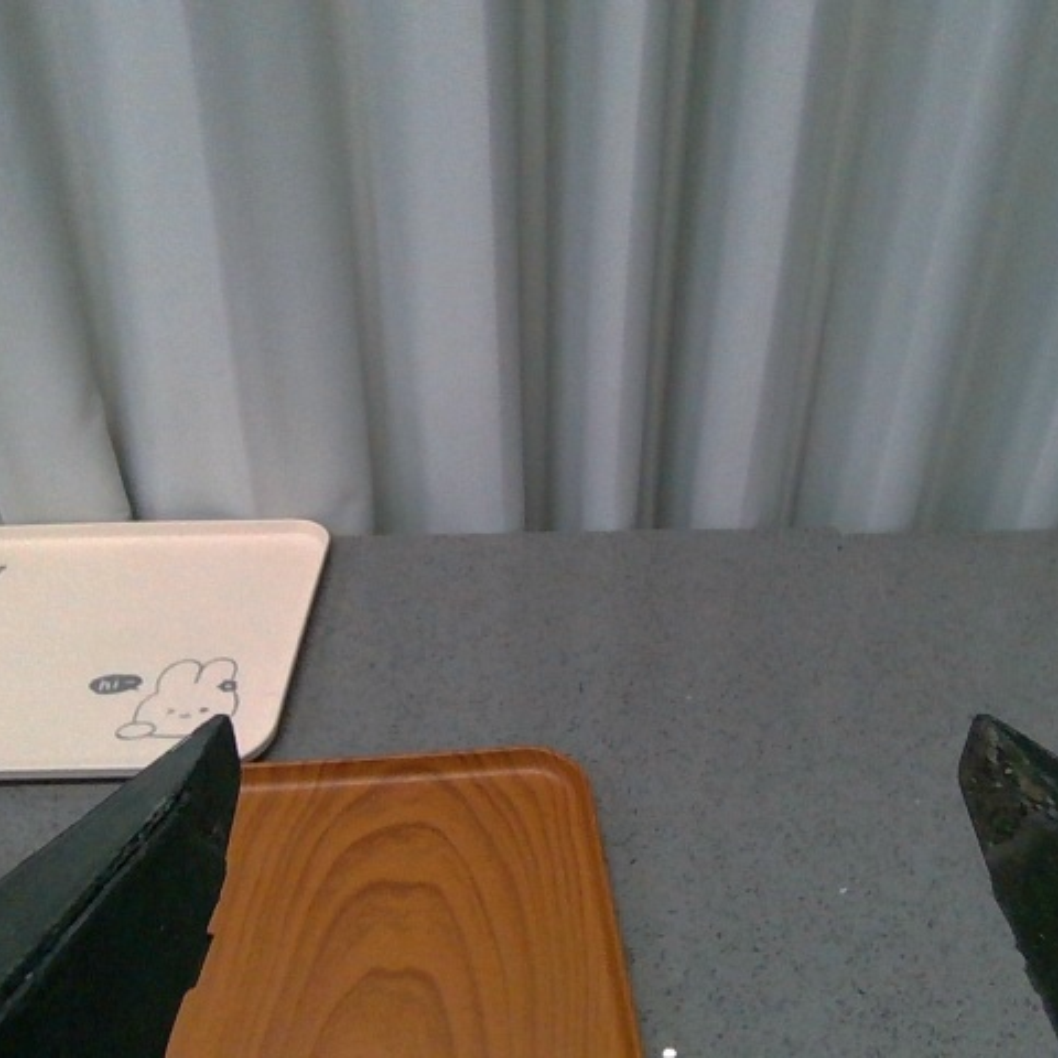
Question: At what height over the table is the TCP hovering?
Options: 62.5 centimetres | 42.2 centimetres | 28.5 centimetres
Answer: 28.5 centimetres

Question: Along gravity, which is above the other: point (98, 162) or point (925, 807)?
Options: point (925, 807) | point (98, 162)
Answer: point (98, 162)

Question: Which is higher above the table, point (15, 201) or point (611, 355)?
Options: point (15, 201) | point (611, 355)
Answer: point (15, 201)

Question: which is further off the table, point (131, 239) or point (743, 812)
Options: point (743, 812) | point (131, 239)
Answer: point (131, 239)

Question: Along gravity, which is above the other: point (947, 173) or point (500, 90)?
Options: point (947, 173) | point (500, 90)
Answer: point (500, 90)

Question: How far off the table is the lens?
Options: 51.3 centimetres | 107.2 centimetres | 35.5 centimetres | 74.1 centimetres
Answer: 35.5 centimetres

